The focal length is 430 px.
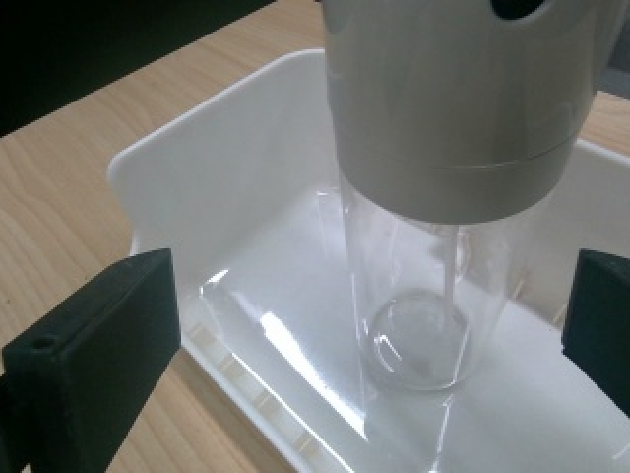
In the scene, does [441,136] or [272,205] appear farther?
[272,205]

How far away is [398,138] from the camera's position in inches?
3.66

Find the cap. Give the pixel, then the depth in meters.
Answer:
(467, 89), 0.081 meters

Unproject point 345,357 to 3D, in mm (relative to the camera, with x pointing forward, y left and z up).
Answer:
(207, -15, -59)

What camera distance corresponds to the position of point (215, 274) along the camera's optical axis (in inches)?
9.66

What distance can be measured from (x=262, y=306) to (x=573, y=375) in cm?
15.3

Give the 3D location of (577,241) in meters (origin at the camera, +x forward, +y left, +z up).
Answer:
(0.174, -0.111, -0.002)

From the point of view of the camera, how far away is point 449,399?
0.613 feet

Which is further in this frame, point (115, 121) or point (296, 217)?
point (115, 121)

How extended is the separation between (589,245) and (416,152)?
122mm

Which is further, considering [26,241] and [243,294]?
[26,241]

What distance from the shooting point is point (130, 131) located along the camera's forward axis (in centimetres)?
35.9

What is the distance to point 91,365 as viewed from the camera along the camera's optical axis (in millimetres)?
64

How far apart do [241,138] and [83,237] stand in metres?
0.141

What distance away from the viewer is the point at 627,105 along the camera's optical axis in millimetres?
300

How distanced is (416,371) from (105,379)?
137 millimetres

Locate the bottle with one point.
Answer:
(426, 316)

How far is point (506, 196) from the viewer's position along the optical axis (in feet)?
0.318

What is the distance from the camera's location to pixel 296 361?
20.9 centimetres
